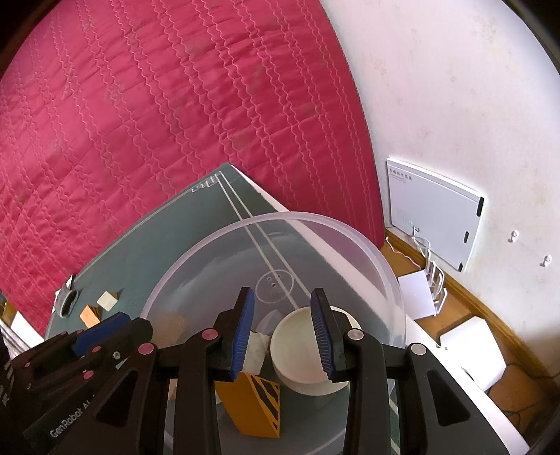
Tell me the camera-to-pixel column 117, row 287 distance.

11.8 inches

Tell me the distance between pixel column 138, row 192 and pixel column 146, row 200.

1.3 inches

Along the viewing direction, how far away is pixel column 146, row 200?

19.7 inches

